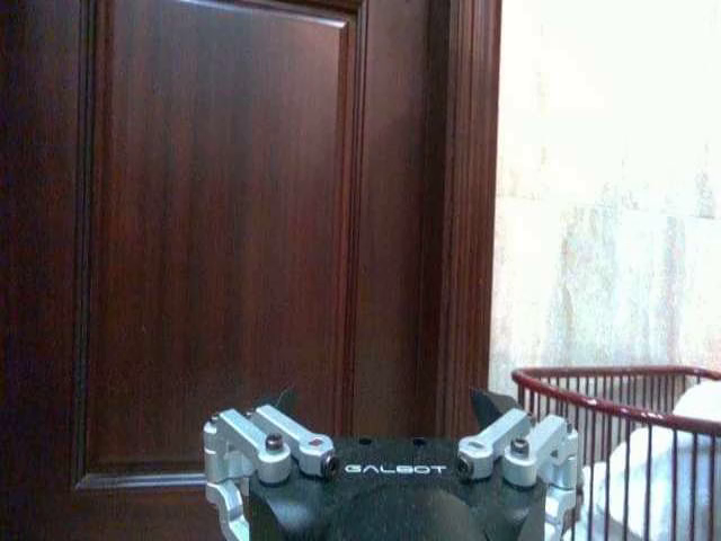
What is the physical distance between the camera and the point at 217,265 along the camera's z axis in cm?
60.9

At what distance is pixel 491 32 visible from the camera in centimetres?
56.2

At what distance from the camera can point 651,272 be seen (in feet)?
2.088

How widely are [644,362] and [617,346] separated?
59 mm

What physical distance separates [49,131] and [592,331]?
90.1cm

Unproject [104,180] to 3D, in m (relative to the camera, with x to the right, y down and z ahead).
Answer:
(-0.417, -0.108, 0.575)

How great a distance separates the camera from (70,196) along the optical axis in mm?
565

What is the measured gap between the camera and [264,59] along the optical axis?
618mm

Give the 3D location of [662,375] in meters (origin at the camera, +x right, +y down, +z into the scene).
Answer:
(0.498, 0.132, 0.613)

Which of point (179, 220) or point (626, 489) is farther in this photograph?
point (179, 220)

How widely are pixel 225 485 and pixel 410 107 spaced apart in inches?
23.70

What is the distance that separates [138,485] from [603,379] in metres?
0.761

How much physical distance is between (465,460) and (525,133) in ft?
1.853

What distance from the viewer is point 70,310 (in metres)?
0.568

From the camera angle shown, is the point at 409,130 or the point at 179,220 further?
the point at 409,130

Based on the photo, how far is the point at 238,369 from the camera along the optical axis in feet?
2.027

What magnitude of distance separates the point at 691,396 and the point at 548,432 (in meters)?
0.495

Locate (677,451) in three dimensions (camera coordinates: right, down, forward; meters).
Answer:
(0.319, 0.138, 0.374)

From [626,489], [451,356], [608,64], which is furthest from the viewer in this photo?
[608,64]

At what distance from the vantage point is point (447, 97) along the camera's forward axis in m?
0.583

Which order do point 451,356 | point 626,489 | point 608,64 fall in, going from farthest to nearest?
point 608,64
point 451,356
point 626,489

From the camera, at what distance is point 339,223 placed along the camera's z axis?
2.110 feet

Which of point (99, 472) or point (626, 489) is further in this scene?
point (99, 472)
